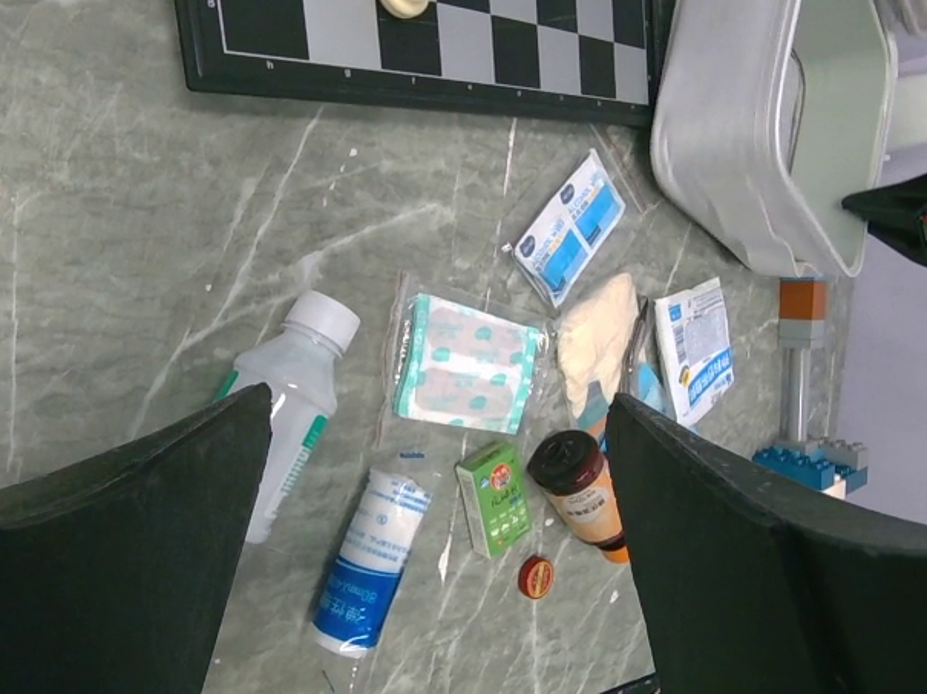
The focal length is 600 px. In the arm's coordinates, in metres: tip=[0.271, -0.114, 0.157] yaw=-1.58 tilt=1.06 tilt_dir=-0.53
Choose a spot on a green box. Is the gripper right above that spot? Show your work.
Green box: at (491, 472)
Going straight down, the gripper lands at: (256, 369)
Offset right in the picture ≈ 0.142 m
Offset up in the picture ≈ -0.067 m
Picture right, in the arm's axes = (cos(yaw), sin(yaw)) = (cos(-1.58), sin(-1.58)) = (-0.009, -1.000)
Picture up, in the arm's axes = (-sin(yaw), cos(yaw)) = (1.000, -0.009)
Move = offset right × picture right + offset up × picture up = 0.142 × (-0.009, -1.000) + (-0.067) × (1.000, -0.009) = (-0.068, -0.141) m
Target = tip + move = (0.271, -0.114) + (-0.068, -0.141) = (0.203, -0.255) m
Length of the move = √((-0.068)² + (-0.141)²) = 0.157 m
Lined up (within 0.02 m)? 0.157 ≥ 0.02, so no
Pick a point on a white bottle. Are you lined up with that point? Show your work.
White bottle: at (294, 363)
Going straight down, the gripper lands at: (256, 369)
Offset right in the picture ≈ 0.013 m
Offset up in the picture ≈ 0.002 m
Picture right, in the arm's axes = (cos(yaw), sin(yaw)) = (cos(-1.58), sin(-1.58)) = (-0.009, -1.000)
Picture up, in the arm's axes = (-sin(yaw), cos(yaw)) = (1.000, -0.009)
Move = offset right × picture right + offset up × picture up = 0.013 × (-0.009, -1.000) + 0.002 × (1.000, -0.009) = (0.002, -0.013) m
Target = tip + move = (0.271, -0.114) + (0.002, -0.013) = (0.273, -0.127) m
Length of the move = √(0.002² + (-0.013)²) = 0.013 m
Lined up (within 0.02 m)? 0.013 < 0.02, so yes
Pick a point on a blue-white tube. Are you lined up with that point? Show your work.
Blue-white tube: at (365, 575)
Going straight down, the gripper lands at: (256, 369)
Offset right in the picture ≈ 0.054 m
Offset up in the picture ≈ -0.100 m
Picture right, in the arm's axes = (cos(yaw), sin(yaw)) = (cos(-1.58), sin(-1.58)) = (-0.009, -1.000)
Picture up, in the arm's axes = (-sin(yaw), cos(yaw)) = (1.000, -0.009)
Move = offset right × picture right + offset up × picture up = 0.054 × (-0.009, -1.000) + (-0.100) × (1.000, -0.009) = (-0.100, -0.053) m
Target = tip + move = (0.271, -0.114) + (-0.100, -0.053) = (0.171, -0.167) m
Length of the move = √((-0.100)² + (-0.053)²) = 0.113 m
Lined up (within 0.02 m)? 0.113 ≥ 0.02, so no
